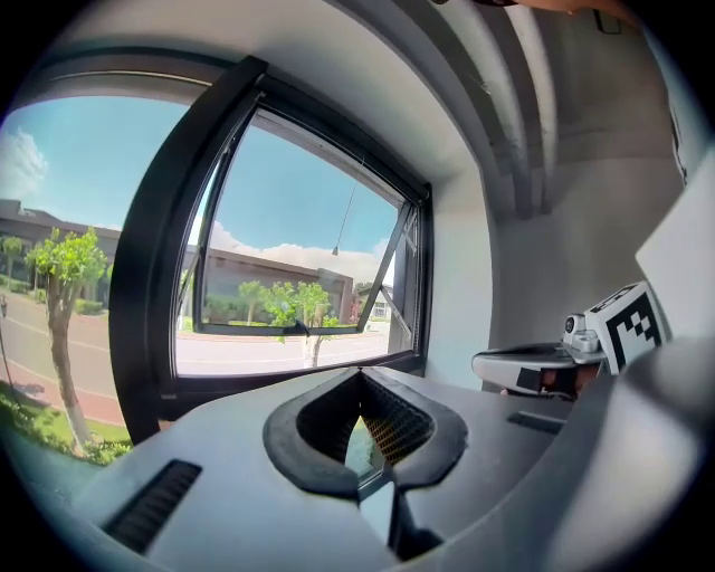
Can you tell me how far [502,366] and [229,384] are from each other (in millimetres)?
438

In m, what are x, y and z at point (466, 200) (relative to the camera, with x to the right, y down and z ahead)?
(0.483, -0.387, 0.631)

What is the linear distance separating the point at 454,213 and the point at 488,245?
0.219m

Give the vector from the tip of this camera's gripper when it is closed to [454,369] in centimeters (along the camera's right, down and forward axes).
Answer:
(38.1, 28.2, 48.3)

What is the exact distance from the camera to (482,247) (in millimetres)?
574

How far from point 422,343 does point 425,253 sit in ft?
1.339

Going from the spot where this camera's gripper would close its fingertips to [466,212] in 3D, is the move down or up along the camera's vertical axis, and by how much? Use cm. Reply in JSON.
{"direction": "up", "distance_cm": 37.7}

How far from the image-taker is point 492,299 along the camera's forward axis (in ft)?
1.736

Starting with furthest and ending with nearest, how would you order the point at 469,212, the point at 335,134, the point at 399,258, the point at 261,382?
1. the point at 399,258
2. the point at 469,212
3. the point at 335,134
4. the point at 261,382

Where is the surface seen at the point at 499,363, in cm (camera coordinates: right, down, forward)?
(13.3, 7.2, 12.2)

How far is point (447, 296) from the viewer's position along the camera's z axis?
0.665 meters

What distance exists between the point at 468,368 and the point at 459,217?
63.5cm

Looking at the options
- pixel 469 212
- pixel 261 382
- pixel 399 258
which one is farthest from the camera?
pixel 399 258

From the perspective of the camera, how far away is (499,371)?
0.395ft

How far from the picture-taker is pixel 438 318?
68.1 centimetres

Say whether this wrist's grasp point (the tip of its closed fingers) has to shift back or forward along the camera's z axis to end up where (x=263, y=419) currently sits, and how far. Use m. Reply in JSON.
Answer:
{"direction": "back", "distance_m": 0.060}

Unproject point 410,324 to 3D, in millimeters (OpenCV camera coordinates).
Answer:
(236, 171, 733)

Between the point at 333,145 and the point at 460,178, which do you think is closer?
the point at 333,145

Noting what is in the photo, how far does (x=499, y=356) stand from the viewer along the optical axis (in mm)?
131

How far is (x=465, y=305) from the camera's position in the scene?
0.604m

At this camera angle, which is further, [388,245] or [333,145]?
[388,245]

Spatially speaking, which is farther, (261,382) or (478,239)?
(478,239)

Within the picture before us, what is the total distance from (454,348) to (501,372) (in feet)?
1.902

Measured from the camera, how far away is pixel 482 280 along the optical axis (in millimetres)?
566

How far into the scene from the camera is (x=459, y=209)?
655mm

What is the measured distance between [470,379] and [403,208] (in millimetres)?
834

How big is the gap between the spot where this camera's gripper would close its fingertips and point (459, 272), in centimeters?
68.0
